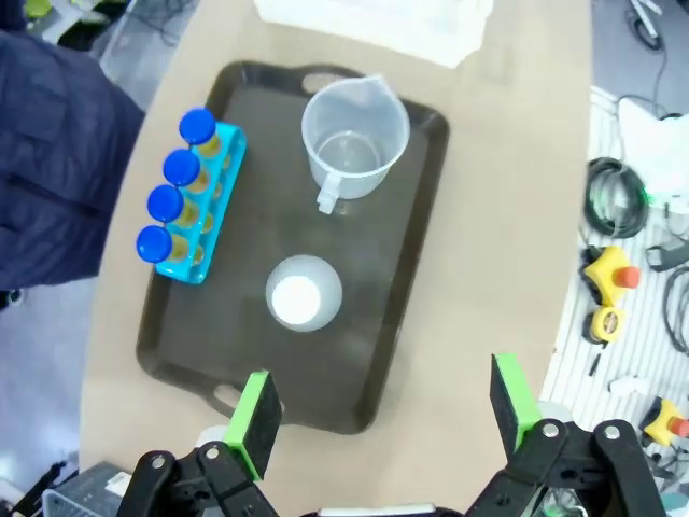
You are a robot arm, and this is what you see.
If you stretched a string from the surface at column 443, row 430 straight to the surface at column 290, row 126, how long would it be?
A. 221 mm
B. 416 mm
B. 416 mm
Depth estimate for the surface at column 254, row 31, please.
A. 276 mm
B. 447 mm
B. 447 mm
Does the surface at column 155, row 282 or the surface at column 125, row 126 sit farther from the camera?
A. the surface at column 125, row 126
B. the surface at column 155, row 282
A. the surface at column 125, row 126
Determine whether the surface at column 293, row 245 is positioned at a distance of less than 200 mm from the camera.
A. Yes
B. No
B. No
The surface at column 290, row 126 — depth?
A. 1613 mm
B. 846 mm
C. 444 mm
C. 444 mm
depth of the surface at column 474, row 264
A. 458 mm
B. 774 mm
A. 458 mm
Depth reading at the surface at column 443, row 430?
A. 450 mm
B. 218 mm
A. 450 mm
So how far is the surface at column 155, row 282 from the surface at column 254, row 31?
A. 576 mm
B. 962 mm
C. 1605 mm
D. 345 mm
D. 345 mm
